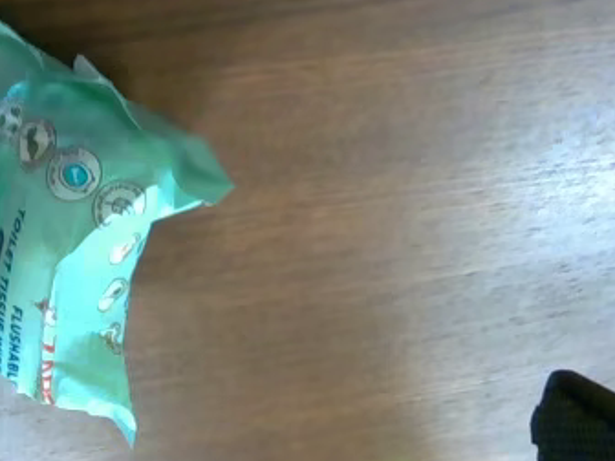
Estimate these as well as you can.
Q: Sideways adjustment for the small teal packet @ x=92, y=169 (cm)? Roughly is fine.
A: 4 centimeters to the left
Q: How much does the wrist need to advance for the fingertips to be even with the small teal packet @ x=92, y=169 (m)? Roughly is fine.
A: 0.06 meters
